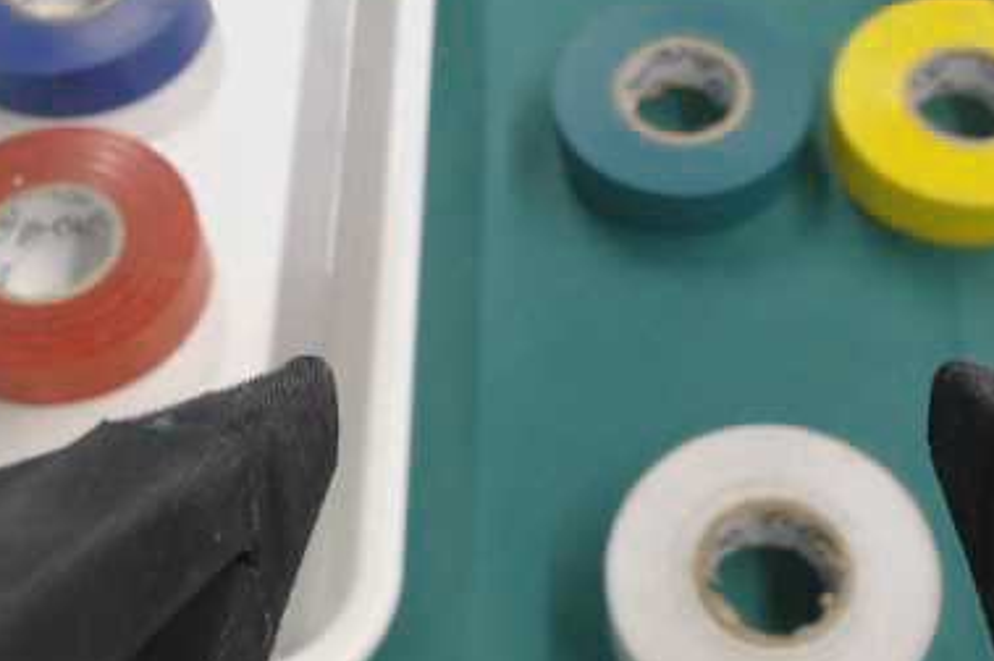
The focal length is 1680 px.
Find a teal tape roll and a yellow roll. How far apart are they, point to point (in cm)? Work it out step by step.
Teal tape roll: at (654, 171), depth ≈ 45.0 cm
Yellow roll: at (945, 184), depth ≈ 45.0 cm
Gap across the image ≈ 7.8 cm
Depth gap = 45.0 - 45.0 = 0.0 cm
Total distance = sqrt(gap across the image^2 + depth gap^2) = sqrt(7.8^2 + 0.0^2) = 7.8 cm
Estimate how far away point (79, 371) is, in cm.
42.0
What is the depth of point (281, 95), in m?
0.49
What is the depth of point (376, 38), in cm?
48.0
